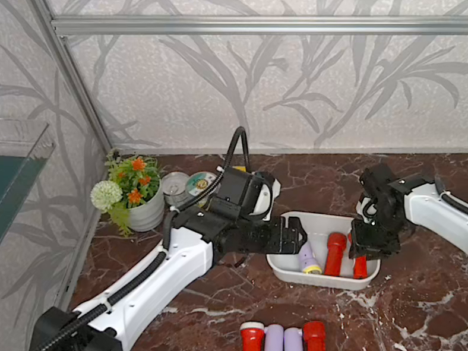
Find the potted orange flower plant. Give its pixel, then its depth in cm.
(132, 195), 96.9 cm
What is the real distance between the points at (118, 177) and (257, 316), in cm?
42.9
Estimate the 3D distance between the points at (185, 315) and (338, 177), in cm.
52.2
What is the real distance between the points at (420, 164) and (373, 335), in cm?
51.8
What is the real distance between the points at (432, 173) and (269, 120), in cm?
46.9
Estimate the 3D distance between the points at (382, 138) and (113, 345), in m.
0.969
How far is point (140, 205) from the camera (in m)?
0.978
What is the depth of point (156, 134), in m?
1.230
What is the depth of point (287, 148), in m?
1.267
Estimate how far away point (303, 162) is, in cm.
121.7
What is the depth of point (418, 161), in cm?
121.7
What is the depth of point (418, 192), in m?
0.725
